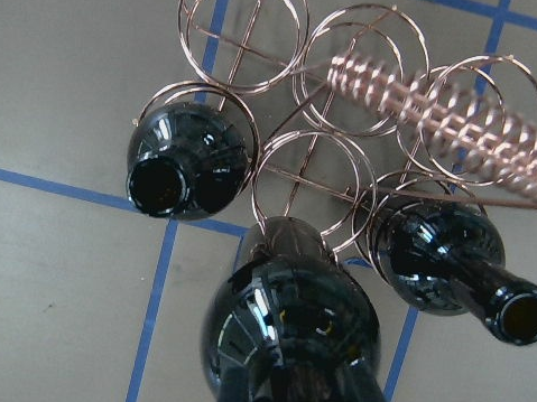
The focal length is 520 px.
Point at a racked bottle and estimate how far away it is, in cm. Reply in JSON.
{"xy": [437, 252], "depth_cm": 29.9}
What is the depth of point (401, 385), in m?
0.50
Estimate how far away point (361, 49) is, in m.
0.45
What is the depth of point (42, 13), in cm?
44.0
